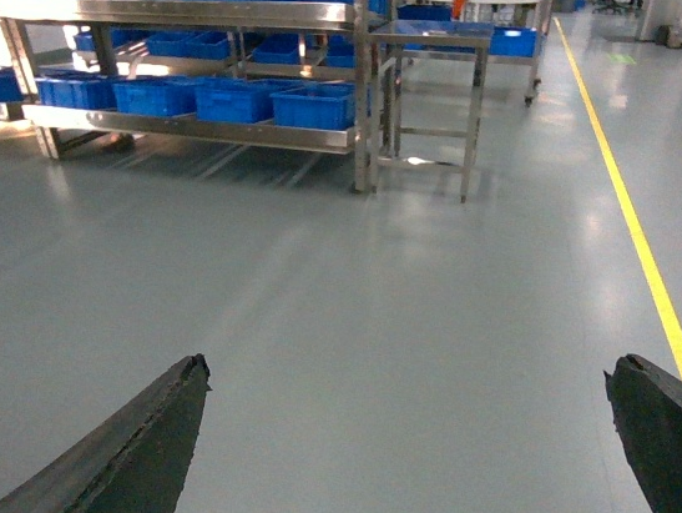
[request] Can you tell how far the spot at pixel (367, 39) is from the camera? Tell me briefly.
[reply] Roughly 2.22 m from the viewpoint.
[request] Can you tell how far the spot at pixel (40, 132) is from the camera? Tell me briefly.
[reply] Roughly 2.99 m from the viewpoint.
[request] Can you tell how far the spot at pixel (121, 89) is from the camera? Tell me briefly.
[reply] Roughly 2.58 m from the viewpoint.
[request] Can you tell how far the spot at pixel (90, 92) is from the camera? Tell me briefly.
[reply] Roughly 2.68 m from the viewpoint.
